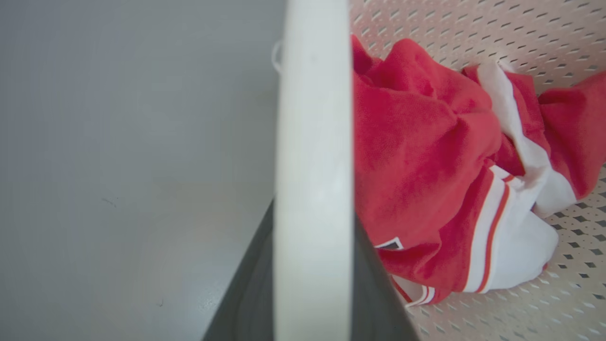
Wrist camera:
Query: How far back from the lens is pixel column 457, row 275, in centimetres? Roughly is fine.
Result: about 14 centimetres
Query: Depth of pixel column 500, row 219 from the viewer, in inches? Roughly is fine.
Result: about 6 inches
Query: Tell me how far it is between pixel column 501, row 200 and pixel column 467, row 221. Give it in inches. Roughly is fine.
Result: about 1 inch
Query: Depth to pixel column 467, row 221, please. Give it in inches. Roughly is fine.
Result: about 5 inches
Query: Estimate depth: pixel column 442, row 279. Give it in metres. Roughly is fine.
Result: about 0.14 metres
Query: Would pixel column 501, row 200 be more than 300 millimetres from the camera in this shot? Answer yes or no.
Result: no
